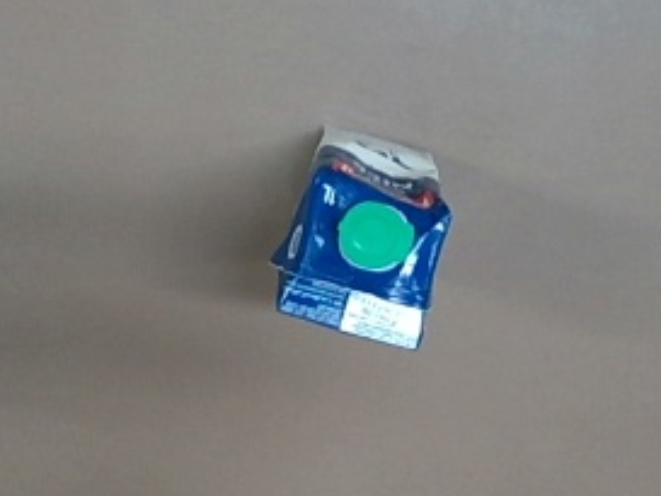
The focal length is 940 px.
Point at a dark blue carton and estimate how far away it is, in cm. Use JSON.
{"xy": [357, 257], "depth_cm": 44.4}
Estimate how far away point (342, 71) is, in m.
0.625
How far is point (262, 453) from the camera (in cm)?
67.5
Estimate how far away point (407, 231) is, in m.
0.444
